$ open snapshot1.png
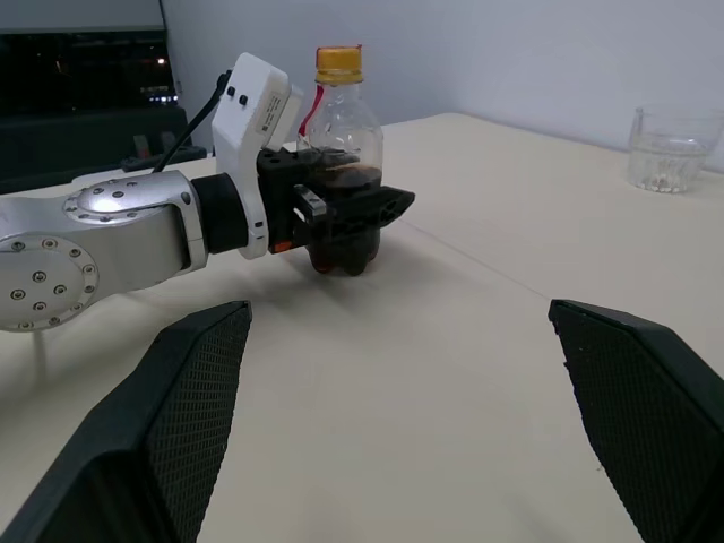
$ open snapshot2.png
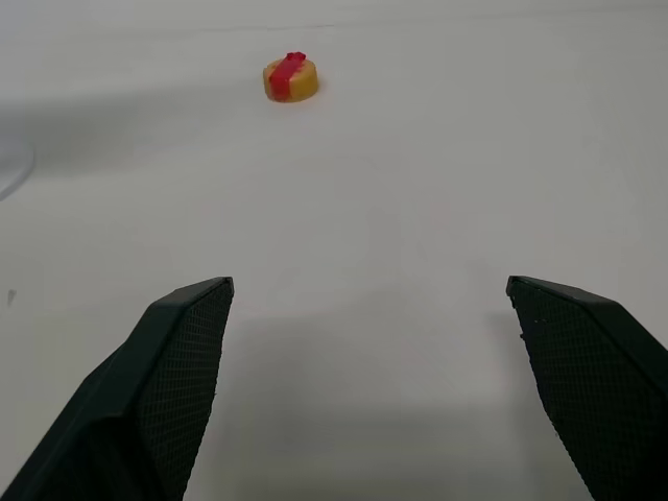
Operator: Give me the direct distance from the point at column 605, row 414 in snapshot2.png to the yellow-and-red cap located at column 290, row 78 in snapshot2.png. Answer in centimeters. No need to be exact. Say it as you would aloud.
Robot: twenty-two centimetres
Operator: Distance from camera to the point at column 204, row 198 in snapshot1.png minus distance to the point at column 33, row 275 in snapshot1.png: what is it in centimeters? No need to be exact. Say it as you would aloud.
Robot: five centimetres
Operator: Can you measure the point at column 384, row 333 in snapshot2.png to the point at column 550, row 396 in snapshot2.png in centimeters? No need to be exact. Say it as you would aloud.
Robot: five centimetres
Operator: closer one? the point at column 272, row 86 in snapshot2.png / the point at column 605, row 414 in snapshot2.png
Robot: the point at column 605, row 414 in snapshot2.png
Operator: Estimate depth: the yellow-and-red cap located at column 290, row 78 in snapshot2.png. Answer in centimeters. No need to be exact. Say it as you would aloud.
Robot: twenty-four centimetres
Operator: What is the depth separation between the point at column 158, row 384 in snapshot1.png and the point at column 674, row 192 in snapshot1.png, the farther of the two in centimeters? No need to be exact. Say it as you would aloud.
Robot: forty-two centimetres
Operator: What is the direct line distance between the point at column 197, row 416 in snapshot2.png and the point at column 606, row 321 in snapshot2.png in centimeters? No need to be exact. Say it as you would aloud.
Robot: seven centimetres
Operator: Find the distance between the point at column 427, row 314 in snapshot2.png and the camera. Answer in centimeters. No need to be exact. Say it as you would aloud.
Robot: thirteen centimetres
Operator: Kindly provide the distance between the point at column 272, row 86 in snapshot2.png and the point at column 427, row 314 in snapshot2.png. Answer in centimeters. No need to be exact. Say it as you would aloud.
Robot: eighteen centimetres
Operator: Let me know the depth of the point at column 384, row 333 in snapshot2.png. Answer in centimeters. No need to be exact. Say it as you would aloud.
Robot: thirteen centimetres
